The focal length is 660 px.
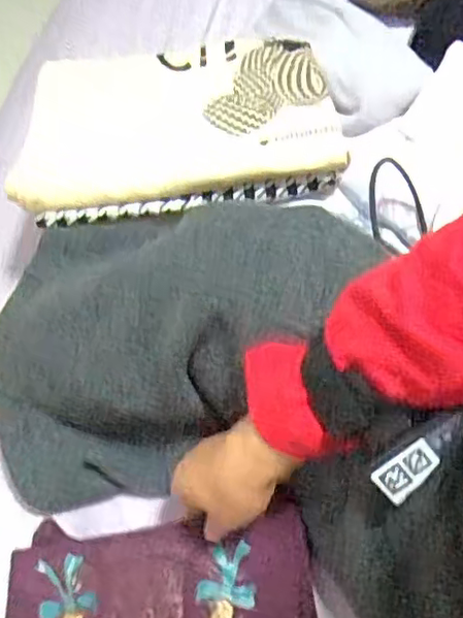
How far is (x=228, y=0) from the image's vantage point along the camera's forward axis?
2.656 ft

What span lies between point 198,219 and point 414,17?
386mm

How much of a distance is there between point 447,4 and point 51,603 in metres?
0.633

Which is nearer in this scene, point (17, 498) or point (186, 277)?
point (186, 277)

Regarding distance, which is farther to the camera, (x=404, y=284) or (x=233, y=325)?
(x=233, y=325)

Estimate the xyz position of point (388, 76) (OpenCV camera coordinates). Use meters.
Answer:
(0.163, -0.241, 0.674)

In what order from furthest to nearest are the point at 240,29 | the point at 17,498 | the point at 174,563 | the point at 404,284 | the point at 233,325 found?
1. the point at 240,29
2. the point at 17,498
3. the point at 174,563
4. the point at 233,325
5. the point at 404,284

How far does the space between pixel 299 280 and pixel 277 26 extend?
1.428ft

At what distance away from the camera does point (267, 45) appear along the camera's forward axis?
2.026ft

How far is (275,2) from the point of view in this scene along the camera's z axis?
74.9 cm

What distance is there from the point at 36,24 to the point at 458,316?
2.351 ft

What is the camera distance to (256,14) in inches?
30.78

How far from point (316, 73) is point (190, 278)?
26.7 cm

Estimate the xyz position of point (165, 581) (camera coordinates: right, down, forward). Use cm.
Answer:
(-4.5, 18.8, 45.5)

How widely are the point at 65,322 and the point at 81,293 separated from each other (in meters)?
0.026

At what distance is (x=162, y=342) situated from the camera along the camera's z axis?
45.1 cm

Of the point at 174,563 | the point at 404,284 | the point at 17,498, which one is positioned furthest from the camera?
the point at 17,498

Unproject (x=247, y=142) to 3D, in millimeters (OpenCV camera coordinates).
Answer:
(14, -138, 545)

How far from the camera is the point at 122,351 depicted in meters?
0.470

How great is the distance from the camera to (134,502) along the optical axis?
52.5 cm

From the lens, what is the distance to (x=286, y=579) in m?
0.462

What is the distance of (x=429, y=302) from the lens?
0.323 m
